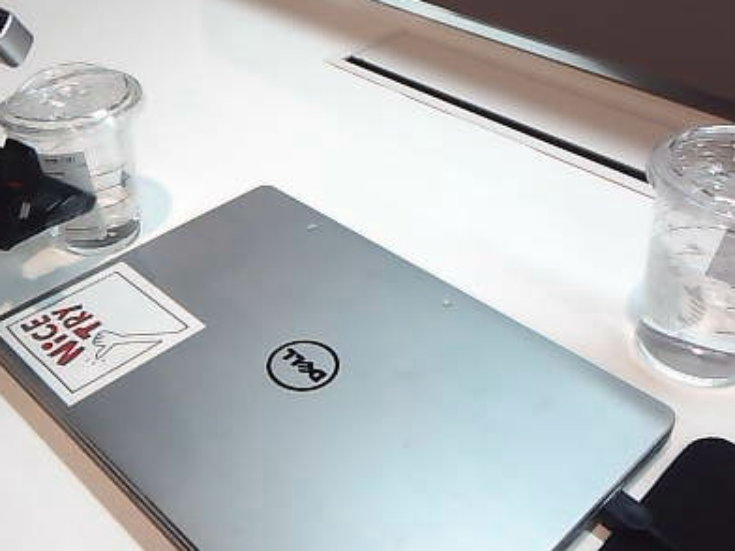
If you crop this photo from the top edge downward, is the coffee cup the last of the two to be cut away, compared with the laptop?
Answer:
No.
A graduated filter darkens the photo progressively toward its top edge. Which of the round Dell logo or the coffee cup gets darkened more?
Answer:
The coffee cup.
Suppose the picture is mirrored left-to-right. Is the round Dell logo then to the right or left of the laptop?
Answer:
Right.
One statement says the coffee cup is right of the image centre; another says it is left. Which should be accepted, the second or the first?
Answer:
The second.
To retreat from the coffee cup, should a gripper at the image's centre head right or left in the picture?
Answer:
Right.
